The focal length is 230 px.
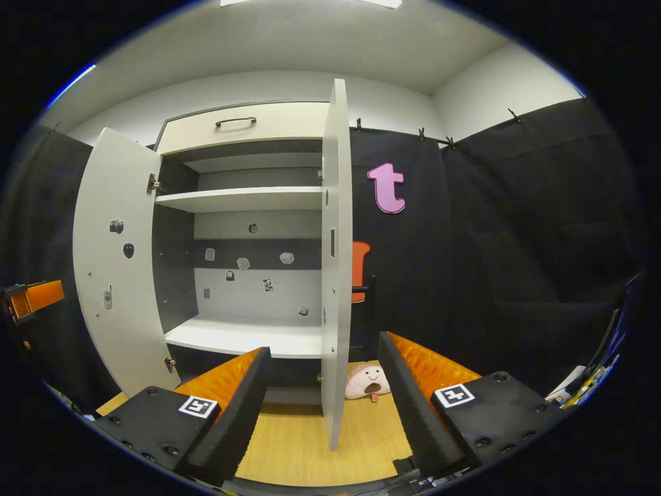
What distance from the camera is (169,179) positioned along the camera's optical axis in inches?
12.73

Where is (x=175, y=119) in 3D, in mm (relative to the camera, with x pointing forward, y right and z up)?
(271, -290, 284)

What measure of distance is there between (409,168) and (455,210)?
16.7 centimetres

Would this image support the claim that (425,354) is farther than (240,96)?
No

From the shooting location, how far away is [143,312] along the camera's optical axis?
0.275 metres

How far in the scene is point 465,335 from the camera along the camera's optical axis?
16.57 inches

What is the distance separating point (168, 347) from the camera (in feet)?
1.042

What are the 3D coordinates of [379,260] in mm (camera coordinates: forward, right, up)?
(459, 103, -29)

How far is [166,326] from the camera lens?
338 millimetres

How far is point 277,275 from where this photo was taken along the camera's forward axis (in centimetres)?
47.4

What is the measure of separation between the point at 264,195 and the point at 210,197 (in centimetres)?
9.1

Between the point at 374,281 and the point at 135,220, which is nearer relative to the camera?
the point at 135,220

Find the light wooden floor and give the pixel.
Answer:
[303,441]

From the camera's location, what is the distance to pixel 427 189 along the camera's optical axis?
0.481 m

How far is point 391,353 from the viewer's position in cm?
10.6

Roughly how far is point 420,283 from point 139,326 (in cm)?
60.1

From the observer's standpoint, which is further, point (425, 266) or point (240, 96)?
point (240, 96)

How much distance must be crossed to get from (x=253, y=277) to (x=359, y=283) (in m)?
0.235
